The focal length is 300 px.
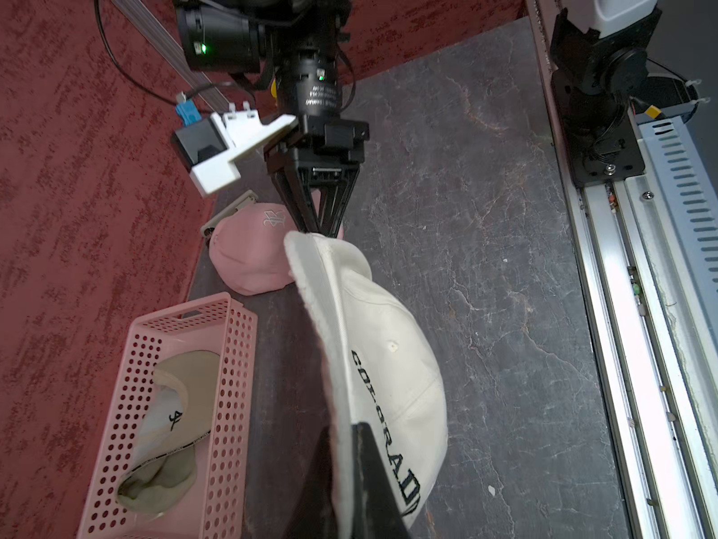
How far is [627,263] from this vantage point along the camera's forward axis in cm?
37.1

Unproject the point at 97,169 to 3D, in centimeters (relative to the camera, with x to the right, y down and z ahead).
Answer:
(-49.0, -17.6, 54.1)

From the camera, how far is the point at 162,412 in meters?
0.530

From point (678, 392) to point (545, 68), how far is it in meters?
0.459

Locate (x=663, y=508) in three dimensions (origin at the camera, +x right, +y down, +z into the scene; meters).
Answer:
(0.273, 0.201, 0.286)

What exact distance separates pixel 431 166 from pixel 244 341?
423 mm

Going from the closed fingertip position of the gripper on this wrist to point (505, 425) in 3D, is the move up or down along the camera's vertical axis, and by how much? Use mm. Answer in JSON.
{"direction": "down", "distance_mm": 116}

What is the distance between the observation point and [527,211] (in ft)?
1.415

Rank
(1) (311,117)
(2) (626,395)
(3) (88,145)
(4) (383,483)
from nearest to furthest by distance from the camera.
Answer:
(4) (383,483)
(1) (311,117)
(2) (626,395)
(3) (88,145)

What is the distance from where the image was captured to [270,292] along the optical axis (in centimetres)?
56.5

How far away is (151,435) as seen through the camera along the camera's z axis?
51.4 cm

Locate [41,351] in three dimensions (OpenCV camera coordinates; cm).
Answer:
(-49.7, 12.0, 45.0)

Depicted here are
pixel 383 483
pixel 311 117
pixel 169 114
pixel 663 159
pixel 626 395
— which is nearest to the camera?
pixel 383 483

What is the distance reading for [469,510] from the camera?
33.8cm

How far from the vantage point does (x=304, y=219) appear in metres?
0.280

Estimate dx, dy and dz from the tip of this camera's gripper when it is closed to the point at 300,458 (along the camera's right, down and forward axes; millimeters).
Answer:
(-80, 202, 334)

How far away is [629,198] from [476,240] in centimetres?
17.6

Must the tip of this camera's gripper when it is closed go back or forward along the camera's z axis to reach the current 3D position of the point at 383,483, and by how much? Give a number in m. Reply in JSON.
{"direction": "back", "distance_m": 0.025}

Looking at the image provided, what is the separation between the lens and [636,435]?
0.315 meters

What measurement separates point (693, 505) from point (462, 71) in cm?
62.3

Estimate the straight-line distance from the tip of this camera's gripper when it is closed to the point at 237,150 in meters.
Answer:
0.208

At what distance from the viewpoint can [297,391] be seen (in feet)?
1.539

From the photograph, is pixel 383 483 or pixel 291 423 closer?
pixel 383 483

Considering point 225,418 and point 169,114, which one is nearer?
point 225,418

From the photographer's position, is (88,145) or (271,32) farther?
(88,145)

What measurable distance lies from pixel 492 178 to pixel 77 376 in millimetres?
743

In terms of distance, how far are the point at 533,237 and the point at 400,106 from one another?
356mm
